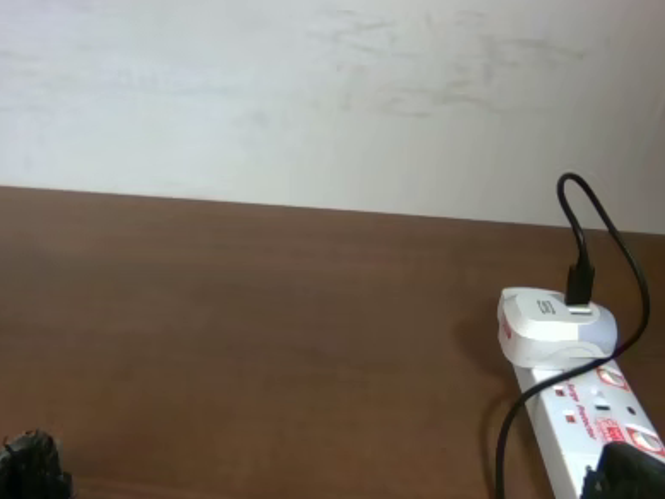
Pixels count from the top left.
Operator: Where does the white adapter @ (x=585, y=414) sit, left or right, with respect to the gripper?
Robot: right
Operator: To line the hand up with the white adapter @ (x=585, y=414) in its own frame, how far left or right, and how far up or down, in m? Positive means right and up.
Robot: 0.146, -0.143
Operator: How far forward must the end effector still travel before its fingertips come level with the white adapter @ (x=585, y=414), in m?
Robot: 0.184
